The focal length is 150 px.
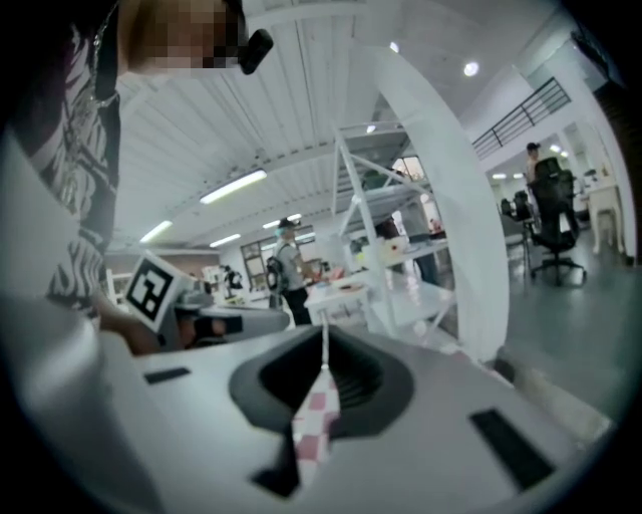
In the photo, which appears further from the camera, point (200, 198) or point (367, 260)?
point (200, 198)

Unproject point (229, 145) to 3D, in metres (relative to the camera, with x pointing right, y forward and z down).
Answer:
(-1.284, 1.549, -1.411)

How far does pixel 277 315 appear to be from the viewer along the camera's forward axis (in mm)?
175

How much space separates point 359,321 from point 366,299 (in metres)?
1.087

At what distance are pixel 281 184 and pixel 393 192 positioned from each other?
2.781m

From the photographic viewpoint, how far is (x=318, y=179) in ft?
10.731

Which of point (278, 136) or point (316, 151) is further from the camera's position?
point (316, 151)

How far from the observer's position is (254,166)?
2.172 meters

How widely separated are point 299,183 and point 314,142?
4.086 feet

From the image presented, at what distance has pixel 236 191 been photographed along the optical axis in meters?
2.684

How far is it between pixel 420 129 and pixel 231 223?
15.270 feet

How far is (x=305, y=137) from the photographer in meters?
1.887

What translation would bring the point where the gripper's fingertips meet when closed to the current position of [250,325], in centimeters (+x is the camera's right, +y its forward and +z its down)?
(-8.1, 4.7, 3.4)

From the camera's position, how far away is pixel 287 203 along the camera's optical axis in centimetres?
400.2

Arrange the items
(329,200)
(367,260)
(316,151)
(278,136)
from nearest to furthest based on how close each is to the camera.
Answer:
(367,260) < (278,136) < (316,151) < (329,200)

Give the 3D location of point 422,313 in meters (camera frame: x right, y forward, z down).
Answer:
(0.625, 0.834, 0.403)

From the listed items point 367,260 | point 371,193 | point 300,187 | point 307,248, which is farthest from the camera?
point 307,248

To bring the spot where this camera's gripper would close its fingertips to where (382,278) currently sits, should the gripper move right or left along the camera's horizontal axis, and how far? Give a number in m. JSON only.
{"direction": "right", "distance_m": 0.311}

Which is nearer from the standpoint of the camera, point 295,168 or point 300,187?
point 295,168

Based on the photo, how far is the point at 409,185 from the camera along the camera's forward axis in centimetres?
78.7

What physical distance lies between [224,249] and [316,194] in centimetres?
334.1

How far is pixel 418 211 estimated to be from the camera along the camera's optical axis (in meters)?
1.660

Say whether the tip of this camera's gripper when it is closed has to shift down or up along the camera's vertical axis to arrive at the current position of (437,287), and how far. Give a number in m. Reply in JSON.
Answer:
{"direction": "down", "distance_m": 0.258}

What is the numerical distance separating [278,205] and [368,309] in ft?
12.127

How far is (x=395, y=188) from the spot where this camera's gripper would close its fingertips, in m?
0.936

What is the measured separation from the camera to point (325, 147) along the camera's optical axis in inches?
84.54

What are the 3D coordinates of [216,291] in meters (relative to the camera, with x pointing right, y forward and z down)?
(-4.043, 4.732, 1.485)
